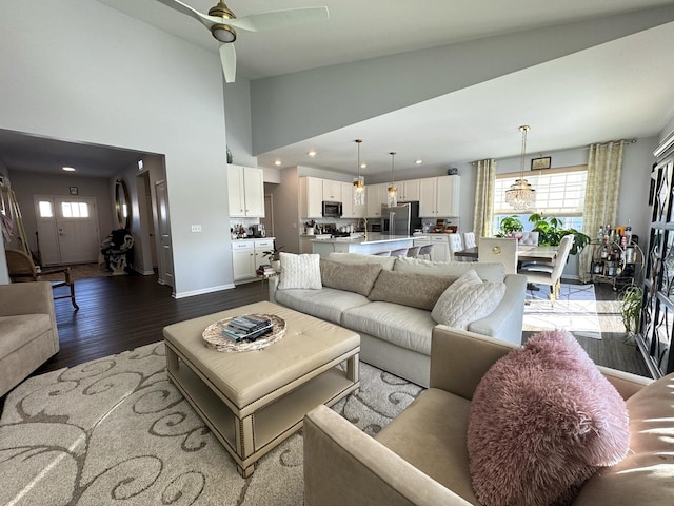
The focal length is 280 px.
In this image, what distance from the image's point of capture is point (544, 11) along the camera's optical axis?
2449 millimetres

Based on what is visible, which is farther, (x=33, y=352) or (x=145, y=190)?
(x=145, y=190)

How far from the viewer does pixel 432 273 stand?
2.56 metres

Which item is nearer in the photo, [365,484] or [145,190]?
[365,484]

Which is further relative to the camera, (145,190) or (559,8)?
(145,190)

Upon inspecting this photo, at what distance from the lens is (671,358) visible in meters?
1.76

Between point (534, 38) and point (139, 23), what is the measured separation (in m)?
5.00

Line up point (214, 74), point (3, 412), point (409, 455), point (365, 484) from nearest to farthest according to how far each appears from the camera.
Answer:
point (365, 484), point (409, 455), point (3, 412), point (214, 74)

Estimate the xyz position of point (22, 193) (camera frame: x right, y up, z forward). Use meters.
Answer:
(-8.49, 1.61, 7.50)

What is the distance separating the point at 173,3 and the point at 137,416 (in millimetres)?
2788

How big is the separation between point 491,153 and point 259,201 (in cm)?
505

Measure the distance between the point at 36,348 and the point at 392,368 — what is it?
9.47 ft

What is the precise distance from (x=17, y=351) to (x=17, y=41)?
3.52 meters

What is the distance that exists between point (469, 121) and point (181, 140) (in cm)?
446

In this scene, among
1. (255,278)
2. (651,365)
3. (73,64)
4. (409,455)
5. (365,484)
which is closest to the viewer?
(365,484)

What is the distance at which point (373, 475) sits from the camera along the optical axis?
655 millimetres

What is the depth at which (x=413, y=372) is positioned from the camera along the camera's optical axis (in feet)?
6.76

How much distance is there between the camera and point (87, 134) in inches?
143

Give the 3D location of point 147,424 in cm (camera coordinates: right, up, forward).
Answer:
(-116, -105, 171)

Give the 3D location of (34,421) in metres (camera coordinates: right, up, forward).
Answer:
(-1.91, -1.06, 1.75)

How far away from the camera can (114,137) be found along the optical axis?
3.82 metres

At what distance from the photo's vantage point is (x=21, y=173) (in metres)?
7.45

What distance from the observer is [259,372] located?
145cm
